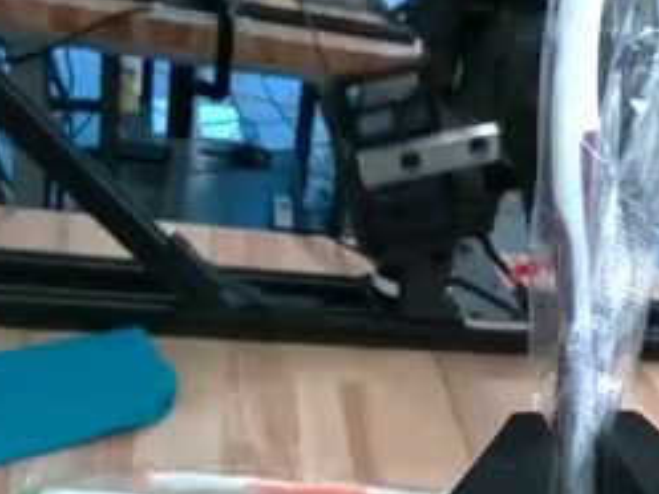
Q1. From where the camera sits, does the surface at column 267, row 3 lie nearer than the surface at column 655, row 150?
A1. no

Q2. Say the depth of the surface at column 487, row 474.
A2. about 8.5 cm

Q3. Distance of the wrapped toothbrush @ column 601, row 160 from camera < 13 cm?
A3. yes

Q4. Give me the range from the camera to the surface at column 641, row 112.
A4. about 9.7 cm

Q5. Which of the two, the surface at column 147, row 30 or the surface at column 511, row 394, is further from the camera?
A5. the surface at column 147, row 30

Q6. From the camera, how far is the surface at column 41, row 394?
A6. about 51.5 cm

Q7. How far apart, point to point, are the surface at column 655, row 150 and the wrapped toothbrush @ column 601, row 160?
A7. about 0.6 cm

